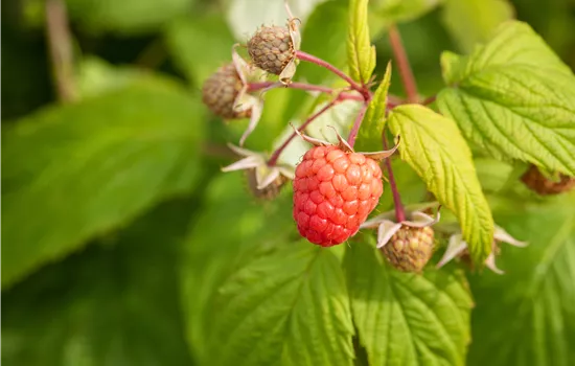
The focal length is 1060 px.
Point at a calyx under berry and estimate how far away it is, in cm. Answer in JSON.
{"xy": [260, 172], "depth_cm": 25.2}
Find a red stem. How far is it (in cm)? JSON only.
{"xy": [303, 87], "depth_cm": 24.2}
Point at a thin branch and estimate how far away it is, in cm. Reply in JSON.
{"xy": [393, 185], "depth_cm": 23.4}
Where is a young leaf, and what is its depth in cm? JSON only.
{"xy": [445, 169], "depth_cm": 22.9}
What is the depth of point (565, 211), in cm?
31.8
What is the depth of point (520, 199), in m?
0.275
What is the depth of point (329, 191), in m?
0.220
